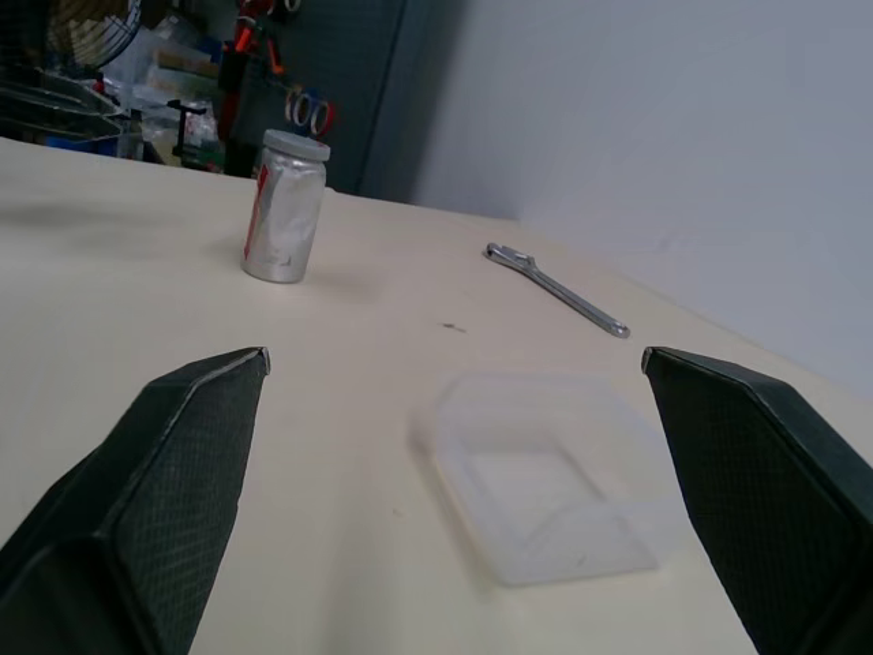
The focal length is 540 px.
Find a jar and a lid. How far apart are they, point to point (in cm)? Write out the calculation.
Jar: pixel (292, 178), depth ≈ 40.3 cm
Lid: pixel (298, 146), depth ≈ 39.4 cm
Gap in the image plane ≈ 2.2 cm
Depth gap = 40.3 - 39.4 = 0.9 cm
Straight-line distance = sqrt(gap in the image plane^2 + depth gap^2) = sqrt(2.2^2 + 0.9^2) = 2.4 cm
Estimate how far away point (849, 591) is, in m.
0.058
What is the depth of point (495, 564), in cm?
22.8
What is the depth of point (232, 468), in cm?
8.4
